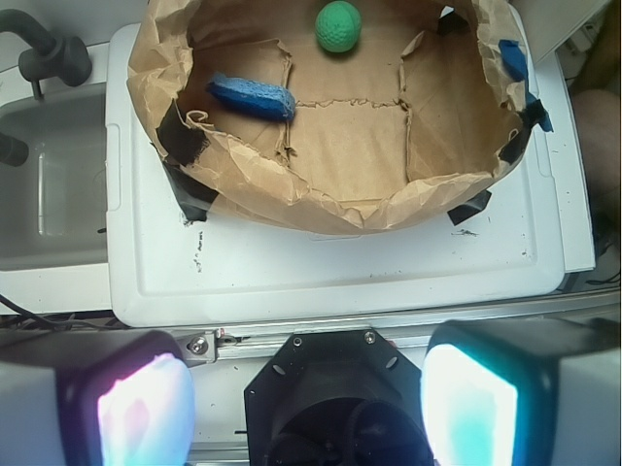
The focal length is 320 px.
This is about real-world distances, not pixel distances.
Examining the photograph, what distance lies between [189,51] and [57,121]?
10.39 inches

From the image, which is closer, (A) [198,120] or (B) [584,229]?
(A) [198,120]

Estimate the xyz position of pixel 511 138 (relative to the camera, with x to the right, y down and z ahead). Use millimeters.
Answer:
(109, -50, 155)

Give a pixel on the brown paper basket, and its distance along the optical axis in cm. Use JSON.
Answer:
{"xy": [321, 208], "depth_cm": 15.3}

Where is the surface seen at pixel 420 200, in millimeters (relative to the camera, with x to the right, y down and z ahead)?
(62, -19, 159)

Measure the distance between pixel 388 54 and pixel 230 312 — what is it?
0.890 ft

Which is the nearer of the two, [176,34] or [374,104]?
[176,34]

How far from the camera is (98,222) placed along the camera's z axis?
368 millimetres

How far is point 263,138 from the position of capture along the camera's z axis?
28.1 cm

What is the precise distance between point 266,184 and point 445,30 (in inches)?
9.87

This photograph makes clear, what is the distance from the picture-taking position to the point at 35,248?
35.5cm

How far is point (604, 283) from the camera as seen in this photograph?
286 millimetres

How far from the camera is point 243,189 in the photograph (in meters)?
0.170

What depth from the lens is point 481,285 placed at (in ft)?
0.889

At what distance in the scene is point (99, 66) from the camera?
0.314 metres

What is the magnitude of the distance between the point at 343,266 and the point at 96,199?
0.301m

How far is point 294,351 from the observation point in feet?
0.859

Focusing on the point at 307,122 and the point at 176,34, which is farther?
the point at 307,122
